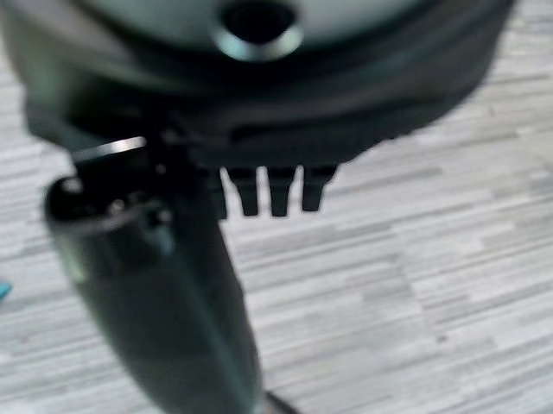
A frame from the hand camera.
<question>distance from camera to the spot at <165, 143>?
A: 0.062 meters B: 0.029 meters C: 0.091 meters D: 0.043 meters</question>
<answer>A</answer>
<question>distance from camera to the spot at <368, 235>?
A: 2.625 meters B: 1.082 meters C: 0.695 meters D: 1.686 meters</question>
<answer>C</answer>
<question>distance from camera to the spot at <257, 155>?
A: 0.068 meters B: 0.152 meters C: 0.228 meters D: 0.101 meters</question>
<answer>A</answer>
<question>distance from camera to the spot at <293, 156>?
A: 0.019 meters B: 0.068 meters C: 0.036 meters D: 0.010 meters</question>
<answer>B</answer>
